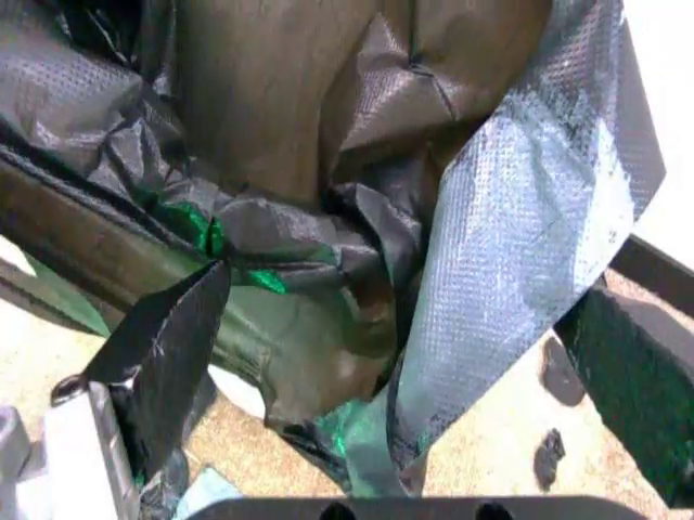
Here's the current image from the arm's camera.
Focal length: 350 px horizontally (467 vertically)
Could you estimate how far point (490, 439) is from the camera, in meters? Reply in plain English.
Point (490, 439) lies at roughly 0.377 m from the camera.
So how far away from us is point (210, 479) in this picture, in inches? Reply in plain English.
The camera sees point (210, 479) at a depth of 12.3 in.
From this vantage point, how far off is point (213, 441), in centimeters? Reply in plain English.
From the lens, point (213, 441) is about 32.8 cm away.
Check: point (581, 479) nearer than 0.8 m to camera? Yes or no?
Yes
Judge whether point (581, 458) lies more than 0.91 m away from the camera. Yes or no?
No
